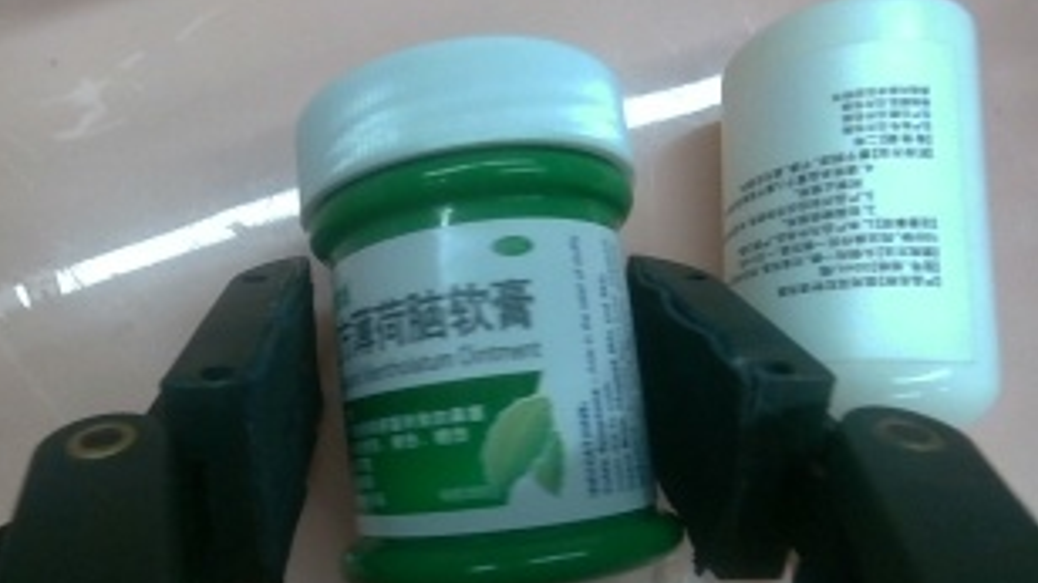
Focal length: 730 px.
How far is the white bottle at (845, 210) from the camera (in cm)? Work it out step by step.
Physical size ≈ 3.2 cm
Edge pixels: (721, 220), (987, 200)
Apparent size = sqrt((987 - 721)^2 + (220 - 200)^2) = 267 px
Distance = focal length * physical size / apparent size = 730 * 3.2 / 267 = 8.7 cm
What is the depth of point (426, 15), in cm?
11.8
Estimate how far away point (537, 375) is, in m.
0.078
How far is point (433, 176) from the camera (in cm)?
7.3
